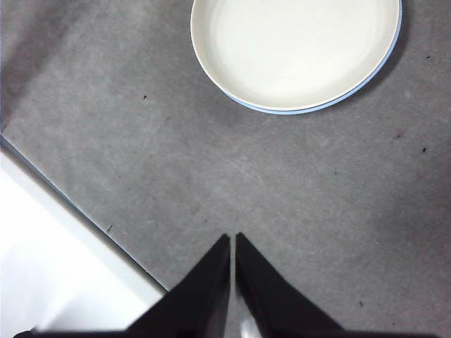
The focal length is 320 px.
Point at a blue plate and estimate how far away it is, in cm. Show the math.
Pixel: (282, 110)
Edge pixels: (196, 57), (388, 57)
Apparent size = 388 − 196 = 192 px
Real size ≈ 18.4 cm
Depth = focal length × real size / apparent size = 320 × 18.4 / 192 = 30.7 cm
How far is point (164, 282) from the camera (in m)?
0.328
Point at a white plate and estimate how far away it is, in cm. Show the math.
Pixel: (295, 48)
Edge pixels: (196, 57), (388, 57)
Apparent size = 388 − 196 = 192 px
Real size ≈ 18.4 cm
Depth = focal length × real size / apparent size = 320 × 18.4 / 192 = 30.7 cm
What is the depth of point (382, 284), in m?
0.276
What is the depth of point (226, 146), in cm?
34.1
